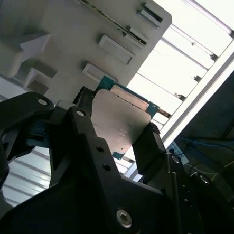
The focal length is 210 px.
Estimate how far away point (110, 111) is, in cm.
14.4
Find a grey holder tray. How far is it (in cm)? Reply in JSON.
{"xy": [84, 43], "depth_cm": 31.4}
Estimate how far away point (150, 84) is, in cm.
35.1
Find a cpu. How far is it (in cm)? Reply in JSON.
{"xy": [120, 124], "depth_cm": 14.9}
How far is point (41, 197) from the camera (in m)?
0.067
